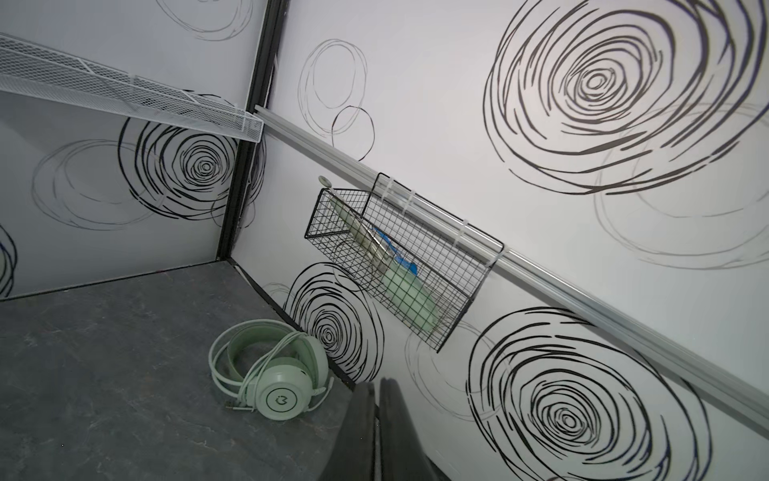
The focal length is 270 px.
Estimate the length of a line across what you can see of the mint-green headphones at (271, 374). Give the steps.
Real span ≈ 21.0 cm
Opposite edges: (255, 320), (285, 419)
Apparent span = √((285 - 255)² + (419 - 320)²) = 103 px
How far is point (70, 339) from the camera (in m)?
0.461
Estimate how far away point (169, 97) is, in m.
0.511
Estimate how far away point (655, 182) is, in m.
0.355
